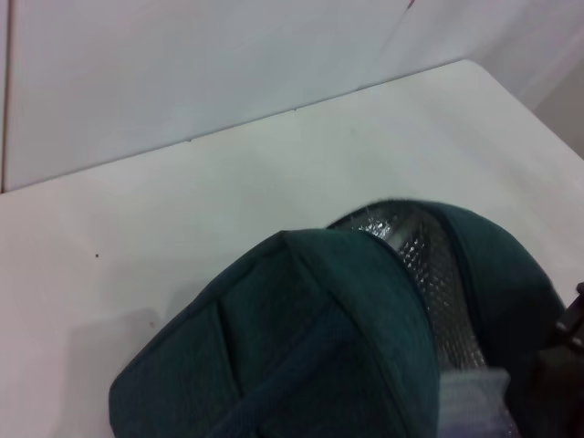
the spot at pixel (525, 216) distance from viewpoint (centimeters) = 61.5
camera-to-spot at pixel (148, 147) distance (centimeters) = 43.7
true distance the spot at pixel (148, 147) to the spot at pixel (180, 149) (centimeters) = 3.0
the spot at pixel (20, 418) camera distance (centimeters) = 29.4
